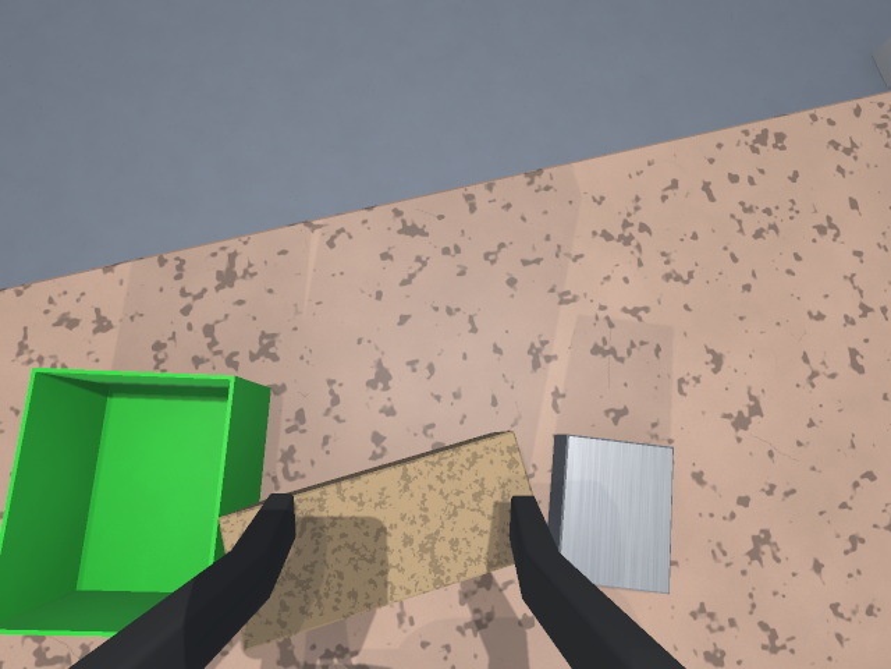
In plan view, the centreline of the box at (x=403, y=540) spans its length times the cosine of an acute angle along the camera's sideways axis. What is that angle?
approximately 16°
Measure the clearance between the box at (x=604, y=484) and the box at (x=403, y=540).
approximately 1.3 cm
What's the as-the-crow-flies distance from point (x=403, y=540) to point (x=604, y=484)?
approximately 9.5 cm
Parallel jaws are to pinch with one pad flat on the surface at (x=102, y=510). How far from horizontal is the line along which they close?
approximately 90°
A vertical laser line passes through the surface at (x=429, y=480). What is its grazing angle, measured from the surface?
approximately 90°
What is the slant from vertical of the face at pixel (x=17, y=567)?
approximately 0°
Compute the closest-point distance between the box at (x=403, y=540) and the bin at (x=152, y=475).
approximately 0.4 cm
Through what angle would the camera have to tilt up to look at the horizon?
approximately 78°
